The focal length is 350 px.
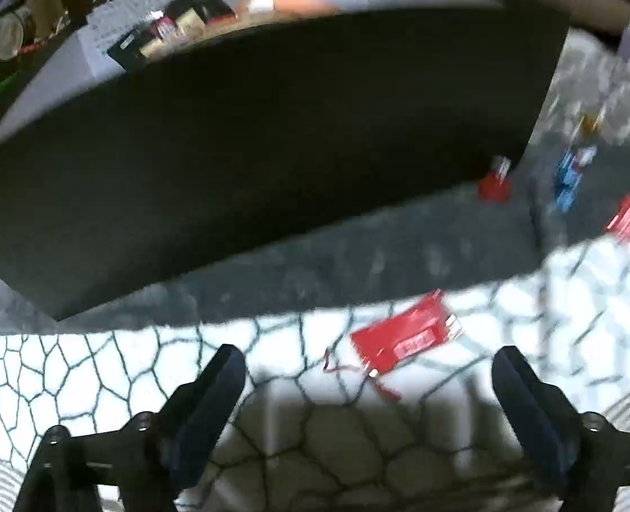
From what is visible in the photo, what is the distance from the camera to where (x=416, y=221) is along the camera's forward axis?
18.8cm

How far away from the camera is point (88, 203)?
12.8 cm

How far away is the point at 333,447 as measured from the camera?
0.13 m

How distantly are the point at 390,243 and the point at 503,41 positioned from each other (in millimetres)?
118

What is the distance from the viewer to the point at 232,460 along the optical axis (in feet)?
0.43

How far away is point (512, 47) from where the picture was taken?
0.396 ft

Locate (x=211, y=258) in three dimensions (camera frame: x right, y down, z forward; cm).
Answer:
(-5.7, 0.1, 18.5)

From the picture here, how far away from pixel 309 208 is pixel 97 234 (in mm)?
108

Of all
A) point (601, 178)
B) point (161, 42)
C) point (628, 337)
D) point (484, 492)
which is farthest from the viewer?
point (161, 42)

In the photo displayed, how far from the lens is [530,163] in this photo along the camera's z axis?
7.81 inches

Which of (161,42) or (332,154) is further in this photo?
(161,42)

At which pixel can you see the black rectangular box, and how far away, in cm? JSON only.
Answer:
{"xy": [256, 128], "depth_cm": 12.9}

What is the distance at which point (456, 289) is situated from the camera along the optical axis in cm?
16.3

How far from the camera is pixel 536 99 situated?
152 millimetres

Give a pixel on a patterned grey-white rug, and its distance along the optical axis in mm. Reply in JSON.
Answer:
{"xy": [86, 376], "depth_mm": 160}

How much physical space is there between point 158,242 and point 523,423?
169 millimetres

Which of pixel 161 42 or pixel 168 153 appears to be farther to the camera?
pixel 161 42

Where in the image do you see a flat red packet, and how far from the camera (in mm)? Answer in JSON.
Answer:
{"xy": [403, 336], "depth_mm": 153}

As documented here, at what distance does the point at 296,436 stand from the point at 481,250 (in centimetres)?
13.3

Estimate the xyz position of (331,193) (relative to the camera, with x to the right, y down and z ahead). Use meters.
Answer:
(0.008, -0.031, 0.173)
